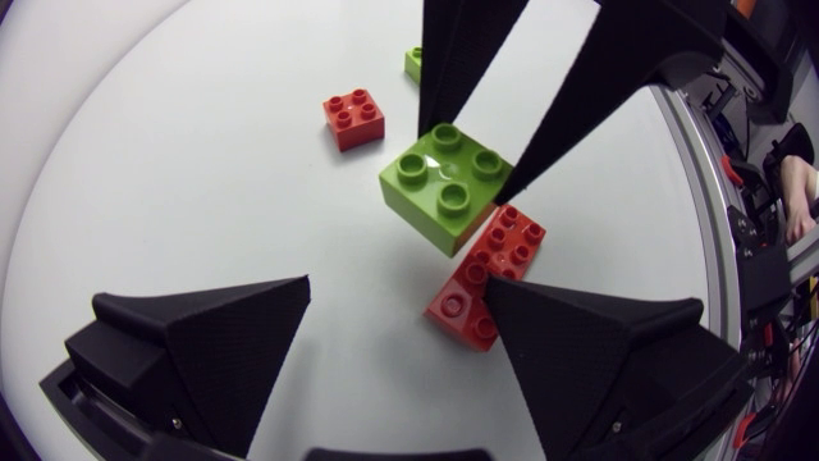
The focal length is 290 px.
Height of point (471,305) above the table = 0.021 metres
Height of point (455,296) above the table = 0.022 metres
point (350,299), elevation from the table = 0.000 metres
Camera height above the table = 0.144 metres
